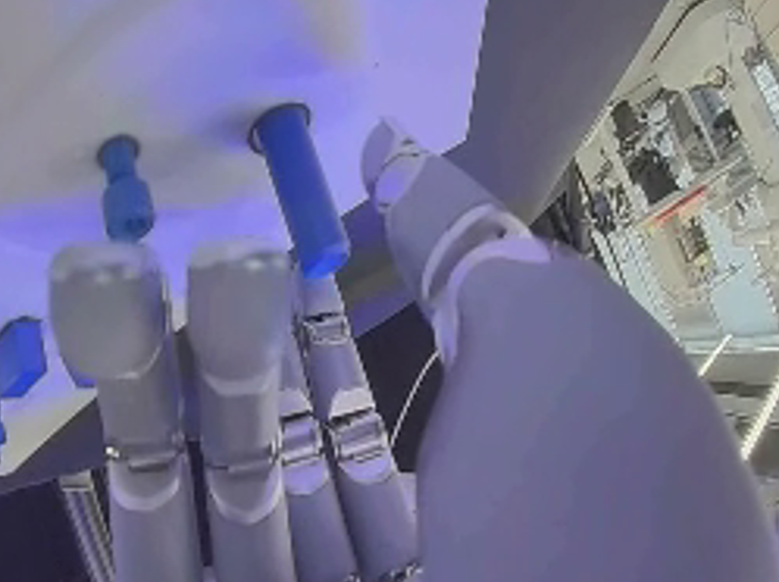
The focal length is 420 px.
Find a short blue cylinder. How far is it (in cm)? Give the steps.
Position in the image: (283, 139)
Edge pixels: (274, 107), (328, 274)
Size in pixels = √((328 - 274)² + (274 - 107)²) = 176 px
Physical size ≈ 4.8 cm
Depth = focal length × physical size / size in pixels = 420 × 4.8 / 176 = 11.5 cm
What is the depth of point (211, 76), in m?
0.10
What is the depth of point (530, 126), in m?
0.29
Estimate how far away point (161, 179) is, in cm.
11.4
